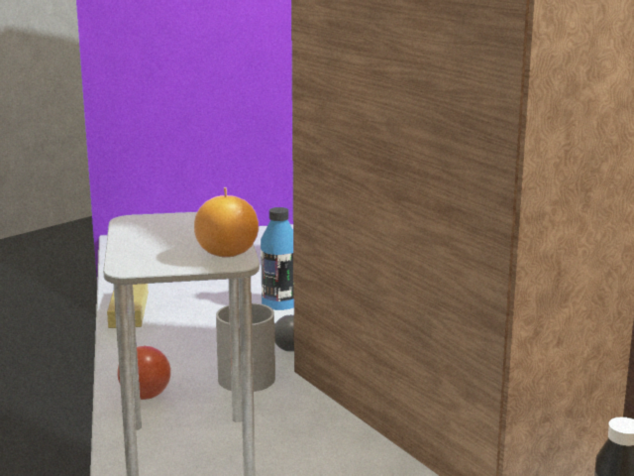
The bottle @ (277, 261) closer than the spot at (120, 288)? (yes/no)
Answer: No.
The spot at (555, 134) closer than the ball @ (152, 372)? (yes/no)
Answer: Yes.
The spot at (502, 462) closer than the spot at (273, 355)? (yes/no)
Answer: Yes.
